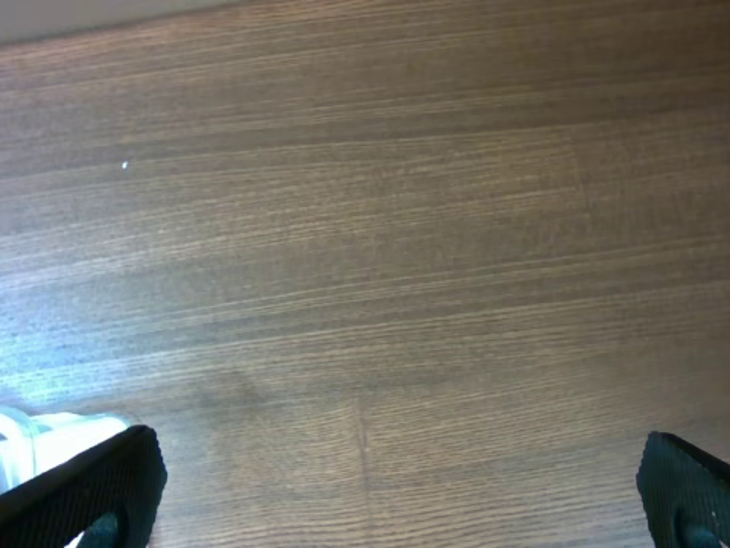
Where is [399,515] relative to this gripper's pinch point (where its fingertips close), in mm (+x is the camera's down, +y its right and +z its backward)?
(108, 14, -196)

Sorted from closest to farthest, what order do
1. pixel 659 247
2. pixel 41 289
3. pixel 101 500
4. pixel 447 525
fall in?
pixel 101 500 → pixel 447 525 → pixel 659 247 → pixel 41 289

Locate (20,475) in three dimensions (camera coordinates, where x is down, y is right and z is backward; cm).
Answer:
(12.1, -20.6, -30.9)

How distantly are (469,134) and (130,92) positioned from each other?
0.777ft

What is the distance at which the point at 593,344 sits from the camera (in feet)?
0.985

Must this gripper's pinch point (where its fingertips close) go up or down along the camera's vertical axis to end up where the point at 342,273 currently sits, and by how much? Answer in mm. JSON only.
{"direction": "up", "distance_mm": 35}

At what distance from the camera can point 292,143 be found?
13.30 inches

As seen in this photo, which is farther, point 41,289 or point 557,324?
point 41,289

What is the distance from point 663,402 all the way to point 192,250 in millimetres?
313

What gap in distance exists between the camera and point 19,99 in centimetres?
35.7

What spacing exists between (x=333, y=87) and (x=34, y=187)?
212mm

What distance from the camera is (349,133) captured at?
336mm

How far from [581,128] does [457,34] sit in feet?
0.363

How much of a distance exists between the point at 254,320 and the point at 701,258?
0.957ft

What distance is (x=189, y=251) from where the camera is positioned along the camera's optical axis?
0.329 m

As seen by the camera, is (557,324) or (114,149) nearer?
(557,324)

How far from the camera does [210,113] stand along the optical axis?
346 millimetres

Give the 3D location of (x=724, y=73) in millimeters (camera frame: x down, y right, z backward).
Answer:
(-141, 253, -326)

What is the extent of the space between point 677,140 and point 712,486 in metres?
0.322

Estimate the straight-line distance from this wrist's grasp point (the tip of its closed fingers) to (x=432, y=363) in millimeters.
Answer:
215

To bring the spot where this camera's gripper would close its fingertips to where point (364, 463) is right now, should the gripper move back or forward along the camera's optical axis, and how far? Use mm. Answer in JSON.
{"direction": "forward", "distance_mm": 203}

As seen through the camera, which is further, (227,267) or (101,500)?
(227,267)

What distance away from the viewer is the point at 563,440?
0.292 meters

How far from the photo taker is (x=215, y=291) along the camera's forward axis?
0.323 metres

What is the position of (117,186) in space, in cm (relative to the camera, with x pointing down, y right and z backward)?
(-5.9, -16.4, -34.0)

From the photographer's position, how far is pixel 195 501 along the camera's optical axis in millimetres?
301

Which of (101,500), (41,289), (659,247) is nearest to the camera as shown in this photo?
(101,500)
